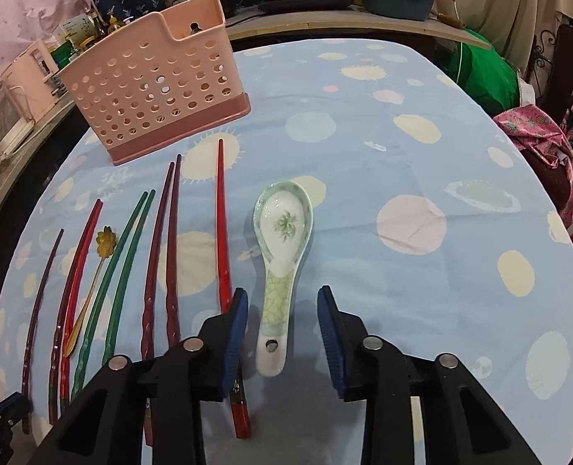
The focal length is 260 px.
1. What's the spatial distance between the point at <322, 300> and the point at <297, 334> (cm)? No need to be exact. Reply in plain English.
~3 cm
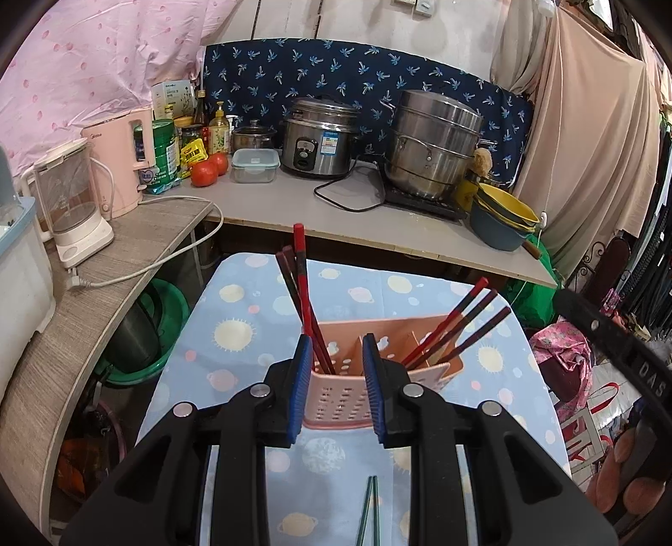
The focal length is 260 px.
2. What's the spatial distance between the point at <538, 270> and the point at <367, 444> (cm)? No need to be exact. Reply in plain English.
~79 cm
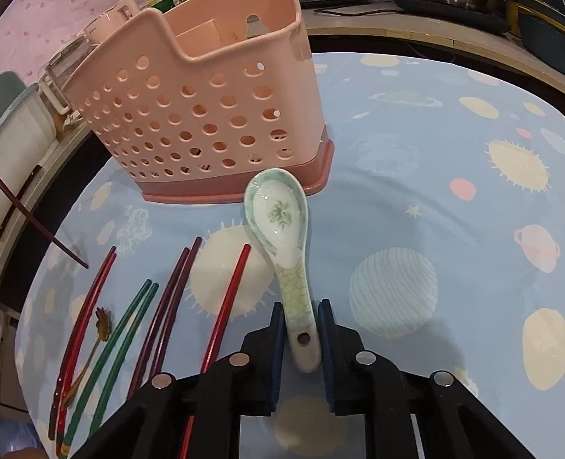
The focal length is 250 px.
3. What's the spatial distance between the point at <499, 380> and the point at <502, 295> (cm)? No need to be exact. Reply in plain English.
~5 cm
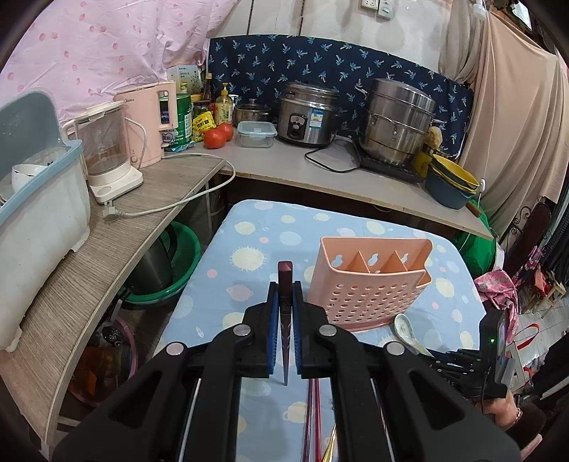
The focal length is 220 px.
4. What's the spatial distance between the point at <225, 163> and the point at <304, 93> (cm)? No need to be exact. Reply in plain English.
~42 cm
